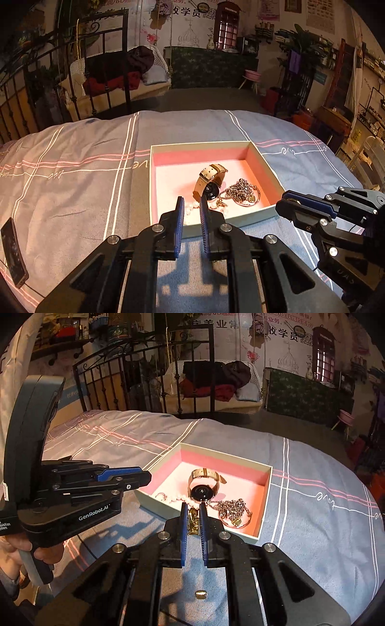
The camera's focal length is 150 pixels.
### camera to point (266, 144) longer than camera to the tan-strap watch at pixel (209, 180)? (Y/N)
Y.

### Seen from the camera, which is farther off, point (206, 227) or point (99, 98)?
point (99, 98)

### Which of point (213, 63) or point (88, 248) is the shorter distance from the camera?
point (88, 248)

